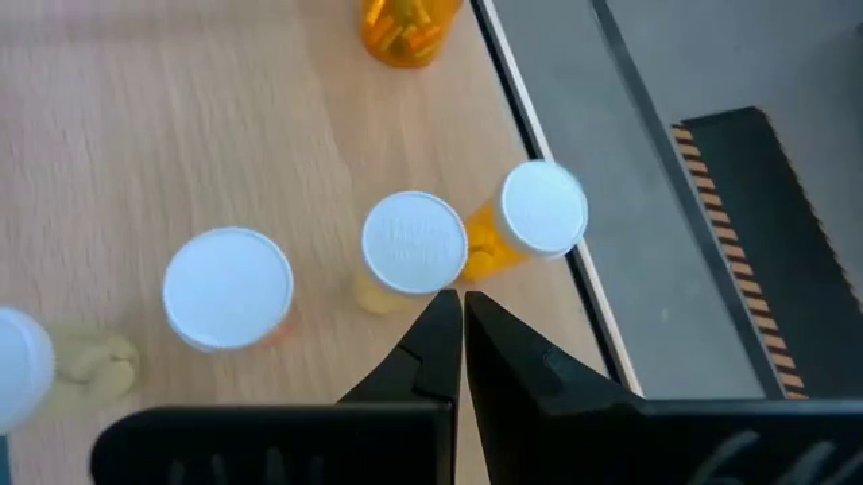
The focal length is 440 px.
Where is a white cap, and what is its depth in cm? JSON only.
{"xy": [229, 276], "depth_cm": 9.5}
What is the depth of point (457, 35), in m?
0.206
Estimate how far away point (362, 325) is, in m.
0.160
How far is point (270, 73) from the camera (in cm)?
17.7
